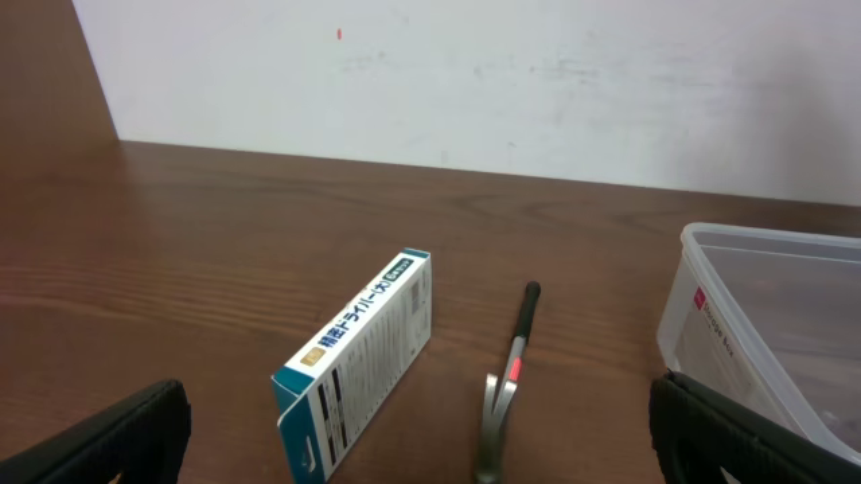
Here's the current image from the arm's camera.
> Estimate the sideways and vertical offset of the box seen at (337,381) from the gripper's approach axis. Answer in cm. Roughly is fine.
left by 5 / down by 9
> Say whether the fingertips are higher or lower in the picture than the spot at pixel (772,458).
Higher.
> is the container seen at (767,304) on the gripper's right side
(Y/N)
Y.
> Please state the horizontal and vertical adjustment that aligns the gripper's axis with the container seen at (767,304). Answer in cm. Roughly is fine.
right by 25 / down by 11
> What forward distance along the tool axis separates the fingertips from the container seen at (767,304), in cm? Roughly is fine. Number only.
19
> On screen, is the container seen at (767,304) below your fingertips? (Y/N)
N.
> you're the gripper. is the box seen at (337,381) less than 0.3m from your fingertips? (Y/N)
Y.
